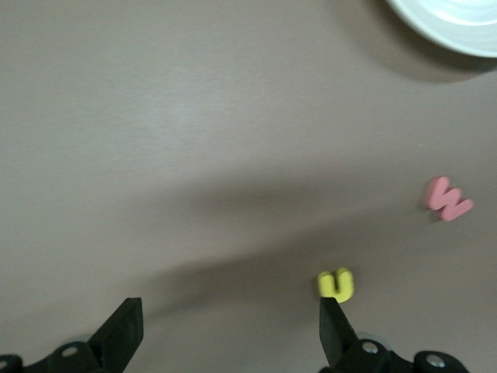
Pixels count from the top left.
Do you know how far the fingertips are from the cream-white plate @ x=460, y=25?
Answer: Looks like 23.7 centimeters.
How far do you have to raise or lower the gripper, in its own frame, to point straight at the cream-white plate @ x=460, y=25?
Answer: The gripper should go 17.1 centimeters up.
